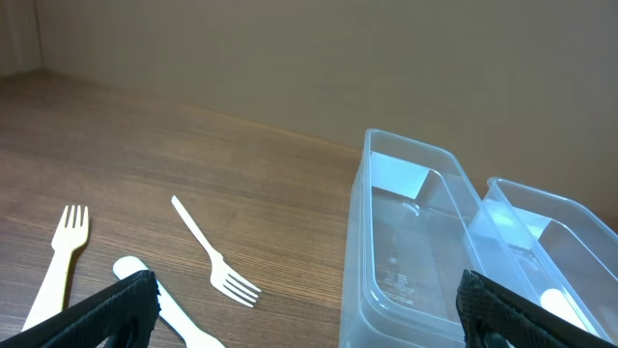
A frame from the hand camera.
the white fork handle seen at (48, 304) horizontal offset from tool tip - Left 19.4 cm
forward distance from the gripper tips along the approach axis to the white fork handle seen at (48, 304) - 9.4 cm
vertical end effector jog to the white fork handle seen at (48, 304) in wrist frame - Down 11.5 cm
